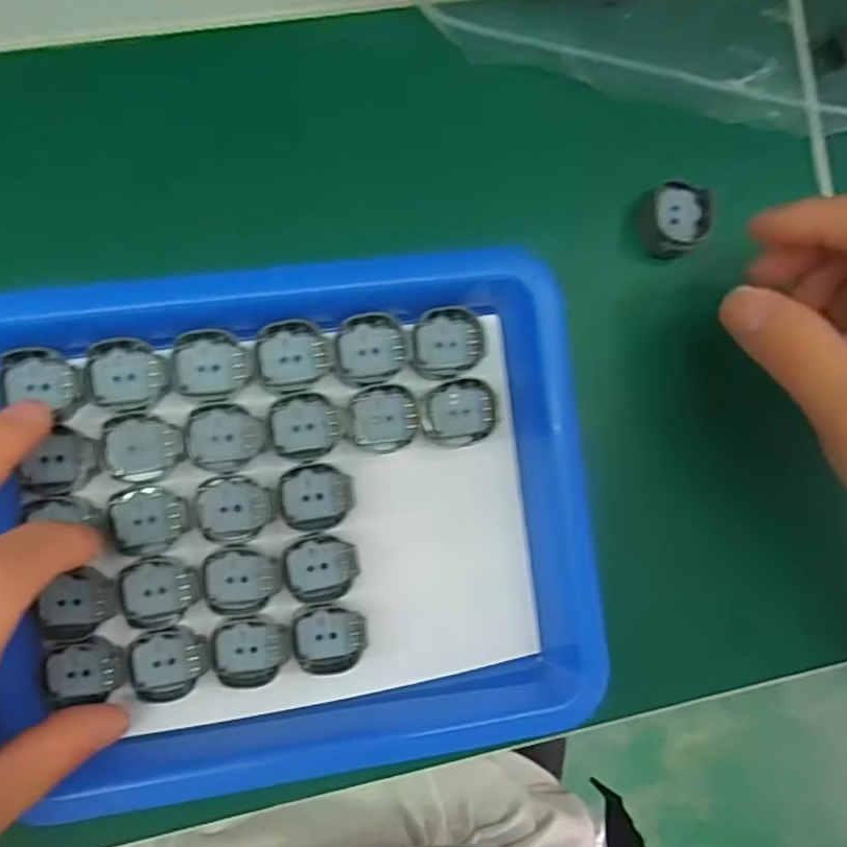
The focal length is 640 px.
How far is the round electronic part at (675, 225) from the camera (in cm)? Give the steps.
Endpoints: (674, 180), (674, 259)
True size ~ 3.2 cm
Apparent size = 259 - 180 = 79 px
Distance = focal length * true size / apparent size = 640 * 3.2 / 79 = 25.9 cm
